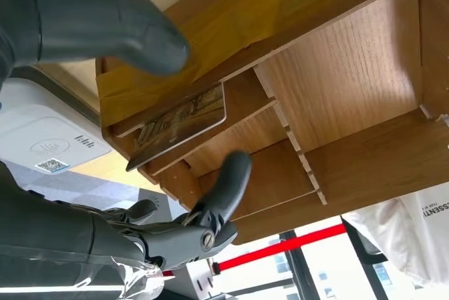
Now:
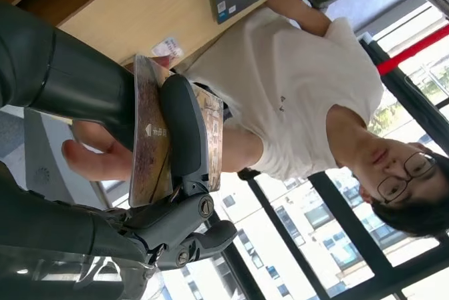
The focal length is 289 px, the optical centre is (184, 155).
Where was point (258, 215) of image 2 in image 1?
[352, 268]
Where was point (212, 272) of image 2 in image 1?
out of view
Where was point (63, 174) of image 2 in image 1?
[171, 206]
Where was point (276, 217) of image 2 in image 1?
[375, 277]
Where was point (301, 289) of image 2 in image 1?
out of view
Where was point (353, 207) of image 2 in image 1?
out of view
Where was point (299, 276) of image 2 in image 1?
out of view
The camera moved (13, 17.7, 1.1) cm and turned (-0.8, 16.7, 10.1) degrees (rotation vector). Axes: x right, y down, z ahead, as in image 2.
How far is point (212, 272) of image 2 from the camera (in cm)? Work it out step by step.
In image 1: out of view, so can't triangulate
Estimated depth ≈ 341.9 cm
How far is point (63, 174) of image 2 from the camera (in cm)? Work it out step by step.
In image 1: (171, 206)
Lens distortion: small
With the camera's turn undone = (171, 206) rotated by (0.8, -16.7, -10.1) degrees = (93, 214)
Disparity in y = 214 − 174 = 40 px
Pixels from centre = 214 − 155 = 59 px
Depth = (focal length × move down − pixels from centre × move ahead) ÷ disparity = (289 × 17.7 − 59 × 1.1) ÷ 40 = (5115.3 − 64.9) ÷ 40 = 5050.4 ÷ 40 = 126.3 cm
